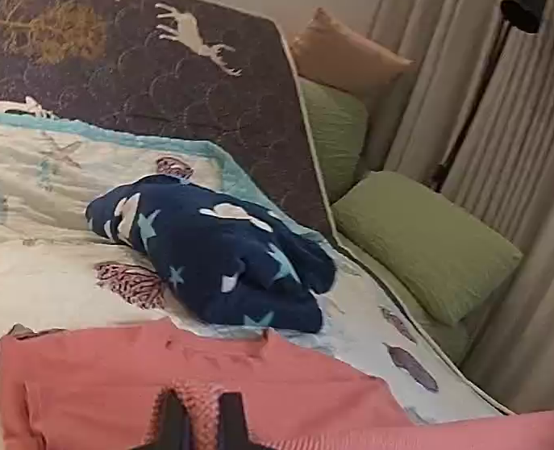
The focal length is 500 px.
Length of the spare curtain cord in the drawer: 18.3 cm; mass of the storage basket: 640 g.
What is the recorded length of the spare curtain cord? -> 18.3 cm
Is the surface at [33, 368] more in the foreground than the surface at [215, 120]? Answer yes or no. -> yes
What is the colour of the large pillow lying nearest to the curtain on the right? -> Green
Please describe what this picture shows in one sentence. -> A gripper is positioned over a pink shirt spread on a bed, with a bundled navy item patterned with stars behind it and pillows beside a curtain.
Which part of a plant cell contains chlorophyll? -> The chloroplast
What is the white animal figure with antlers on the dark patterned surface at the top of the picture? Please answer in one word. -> Deer
